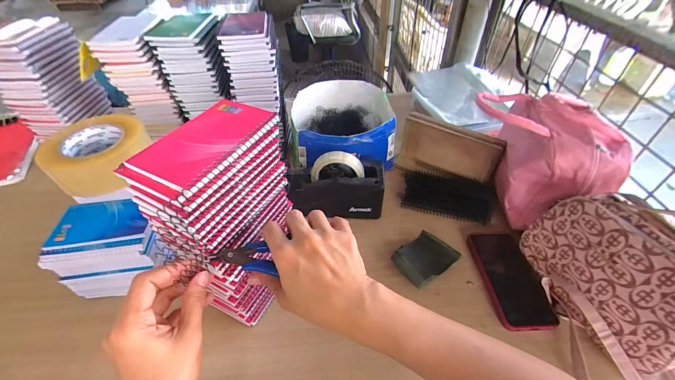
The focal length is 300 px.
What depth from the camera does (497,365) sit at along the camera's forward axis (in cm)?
24.1

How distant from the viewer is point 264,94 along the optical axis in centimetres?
59.2

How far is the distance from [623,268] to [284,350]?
44.7 centimetres

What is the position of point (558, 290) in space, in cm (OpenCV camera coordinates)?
(33.1, 15.1, 45.2)

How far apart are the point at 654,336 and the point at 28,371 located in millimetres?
803

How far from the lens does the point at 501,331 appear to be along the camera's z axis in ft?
1.424

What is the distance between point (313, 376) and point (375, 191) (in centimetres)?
29.7

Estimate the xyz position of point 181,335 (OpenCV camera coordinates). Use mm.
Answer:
(-128, 119, 247)

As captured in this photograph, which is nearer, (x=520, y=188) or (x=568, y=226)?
(x=568, y=226)

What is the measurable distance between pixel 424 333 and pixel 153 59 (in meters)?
0.619

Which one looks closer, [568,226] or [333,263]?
[333,263]

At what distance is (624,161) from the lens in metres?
0.428

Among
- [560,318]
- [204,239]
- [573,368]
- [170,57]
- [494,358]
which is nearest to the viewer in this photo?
[494,358]

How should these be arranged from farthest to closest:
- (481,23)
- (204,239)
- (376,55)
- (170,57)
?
1. (376,55)
2. (481,23)
3. (170,57)
4. (204,239)

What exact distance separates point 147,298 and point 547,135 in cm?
54.8

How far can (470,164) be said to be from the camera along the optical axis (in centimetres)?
61.1

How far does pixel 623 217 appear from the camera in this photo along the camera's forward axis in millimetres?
377

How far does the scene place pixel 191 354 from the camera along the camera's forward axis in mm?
247

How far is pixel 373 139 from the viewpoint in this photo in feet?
1.873

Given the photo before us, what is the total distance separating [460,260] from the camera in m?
0.505

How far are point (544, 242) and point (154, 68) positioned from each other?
0.734m

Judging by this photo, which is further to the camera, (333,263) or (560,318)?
(560,318)

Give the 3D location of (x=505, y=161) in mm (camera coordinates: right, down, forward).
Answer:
(317, -54, 568)
